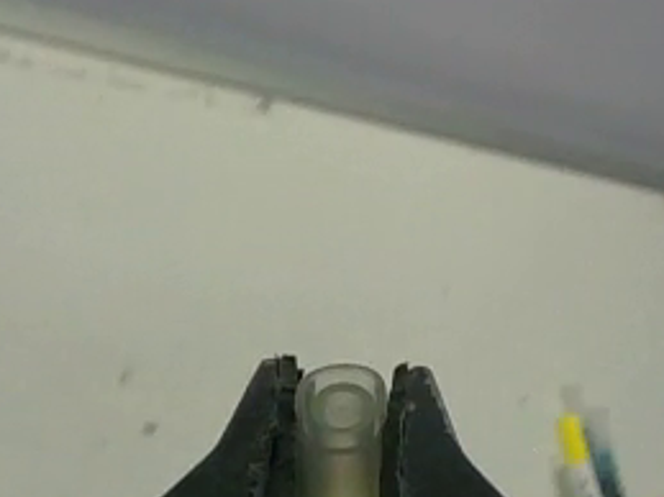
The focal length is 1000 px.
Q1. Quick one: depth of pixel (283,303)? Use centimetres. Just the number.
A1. 54.6

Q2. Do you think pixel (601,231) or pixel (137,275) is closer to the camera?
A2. pixel (137,275)

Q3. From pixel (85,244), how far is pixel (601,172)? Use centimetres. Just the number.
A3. 44.7

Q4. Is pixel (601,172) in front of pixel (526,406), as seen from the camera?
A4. Nope.

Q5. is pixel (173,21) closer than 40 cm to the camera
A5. Nope.

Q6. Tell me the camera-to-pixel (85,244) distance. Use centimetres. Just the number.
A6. 49.8

